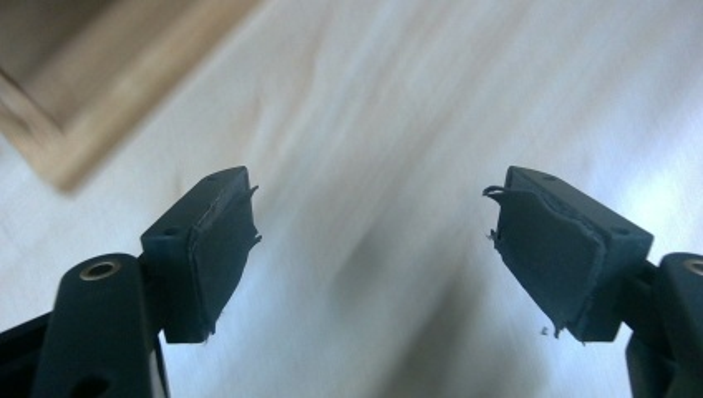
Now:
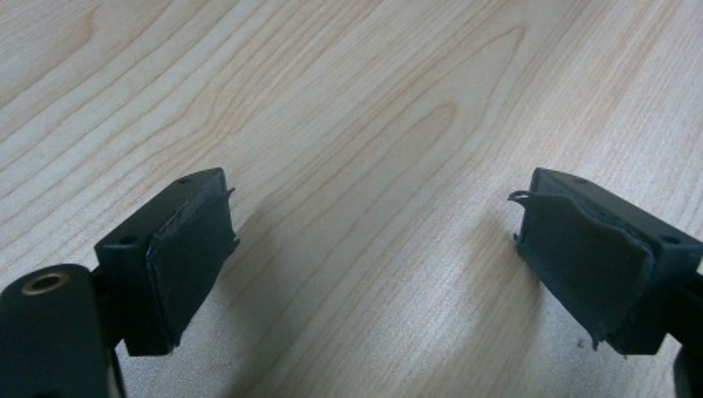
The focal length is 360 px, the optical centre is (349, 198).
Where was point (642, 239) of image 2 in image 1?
on the gripper
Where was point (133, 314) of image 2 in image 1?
on the gripper
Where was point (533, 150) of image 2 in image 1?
hidden
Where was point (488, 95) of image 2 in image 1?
hidden
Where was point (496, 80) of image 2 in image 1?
hidden
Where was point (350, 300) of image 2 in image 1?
out of view
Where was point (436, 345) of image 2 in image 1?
out of view
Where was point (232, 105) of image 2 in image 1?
[308, 262]
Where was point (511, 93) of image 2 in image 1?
hidden
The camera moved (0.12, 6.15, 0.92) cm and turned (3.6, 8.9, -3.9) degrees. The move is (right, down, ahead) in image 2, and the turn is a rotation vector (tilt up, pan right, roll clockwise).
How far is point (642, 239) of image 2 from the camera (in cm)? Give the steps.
Match in image 1: it moves with the camera, so can't triangulate
Depth ≈ 6.2 cm
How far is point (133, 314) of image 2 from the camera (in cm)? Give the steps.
Match in image 1: it moves with the camera, so can't triangulate
Depth ≈ 6.5 cm
